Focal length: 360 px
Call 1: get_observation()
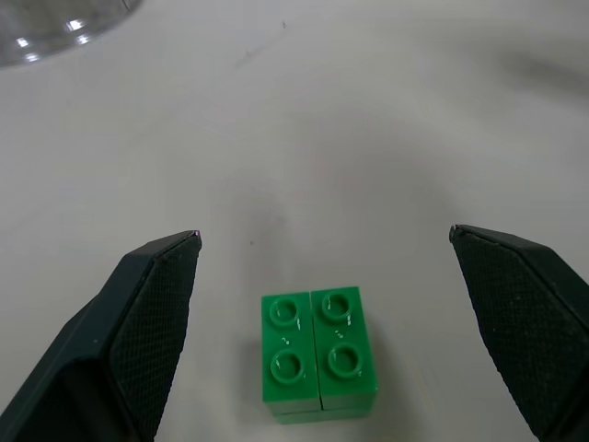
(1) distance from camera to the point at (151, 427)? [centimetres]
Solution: From the lens, the point at (151, 427) is about 6.7 centimetres away.
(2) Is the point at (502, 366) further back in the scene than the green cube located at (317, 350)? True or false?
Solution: False.
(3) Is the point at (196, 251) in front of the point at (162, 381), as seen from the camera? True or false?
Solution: False.
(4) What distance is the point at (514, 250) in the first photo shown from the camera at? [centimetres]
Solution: The range from the camera to the point at (514, 250) in the first photo shown is 7.6 centimetres.
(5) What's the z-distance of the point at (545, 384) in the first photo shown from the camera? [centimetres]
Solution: Looking through the camera, the point at (545, 384) in the first photo shown is about 6.5 centimetres away.
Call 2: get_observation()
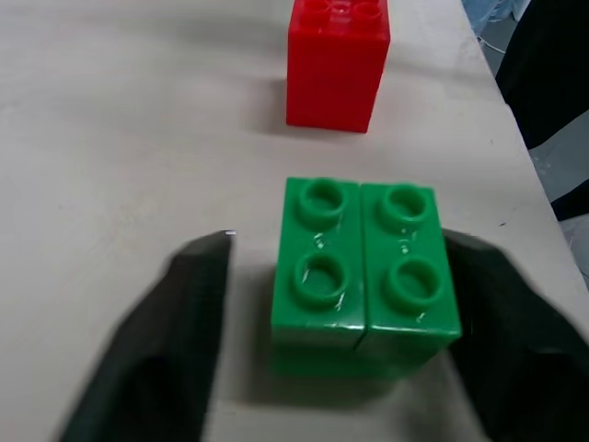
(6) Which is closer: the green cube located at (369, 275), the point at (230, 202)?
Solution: For the green cube located at (369, 275) versus the point at (230, 202), closer to the camera is the green cube located at (369, 275).
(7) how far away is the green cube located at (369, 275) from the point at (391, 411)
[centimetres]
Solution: As the crow flies, the point at (391, 411) to the green cube located at (369, 275) is 3.8 centimetres.
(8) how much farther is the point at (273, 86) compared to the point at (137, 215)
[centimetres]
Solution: The difference in camera distance, the point at (273, 86) minus the point at (137, 215), is 3.9 centimetres.
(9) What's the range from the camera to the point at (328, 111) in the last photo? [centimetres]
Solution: The estimated depth of the point at (328, 111) in the last photo from the camera is 13.4 centimetres.
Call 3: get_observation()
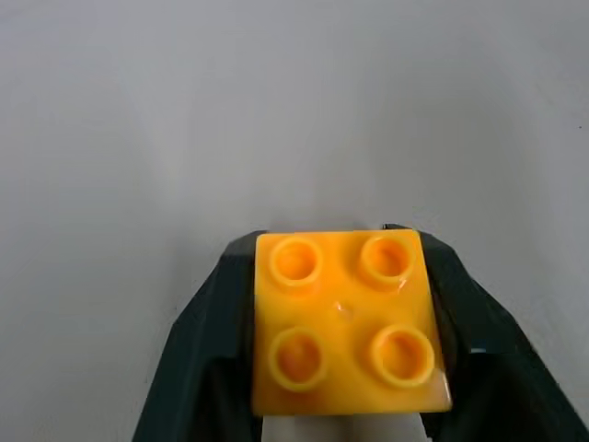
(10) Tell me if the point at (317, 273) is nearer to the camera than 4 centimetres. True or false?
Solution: False.
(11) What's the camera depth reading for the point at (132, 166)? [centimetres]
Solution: Looking through the camera, the point at (132, 166) is about 12.8 centimetres away.
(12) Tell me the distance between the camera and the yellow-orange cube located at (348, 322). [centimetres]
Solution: The scene depth at the yellow-orange cube located at (348, 322) is 6.6 centimetres.
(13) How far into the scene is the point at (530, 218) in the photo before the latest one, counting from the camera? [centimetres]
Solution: From the lens, the point at (530, 218) in the photo before the latest one is about 12.1 centimetres away.
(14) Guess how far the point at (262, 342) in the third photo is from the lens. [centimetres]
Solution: The point at (262, 342) in the third photo appears at a camera distance of 6.6 centimetres.
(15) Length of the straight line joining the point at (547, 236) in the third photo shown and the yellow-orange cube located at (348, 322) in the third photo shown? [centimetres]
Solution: The straight-line distance between the point at (547, 236) in the third photo shown and the yellow-orange cube located at (348, 322) in the third photo shown is 8.1 centimetres.
